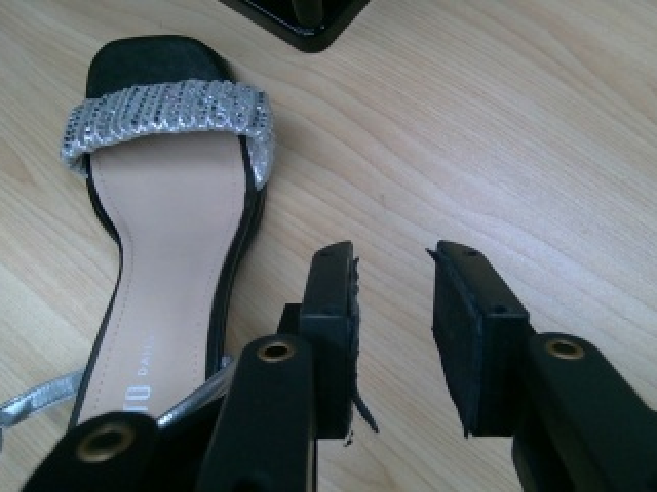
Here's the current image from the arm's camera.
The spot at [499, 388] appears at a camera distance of 7.3 cm.
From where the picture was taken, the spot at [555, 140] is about 21.8 cm away.
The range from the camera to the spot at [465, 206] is 21.5 cm.
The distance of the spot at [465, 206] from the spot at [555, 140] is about 5.9 cm.
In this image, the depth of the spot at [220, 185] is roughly 21.4 cm.
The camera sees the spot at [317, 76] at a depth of 24.3 cm.
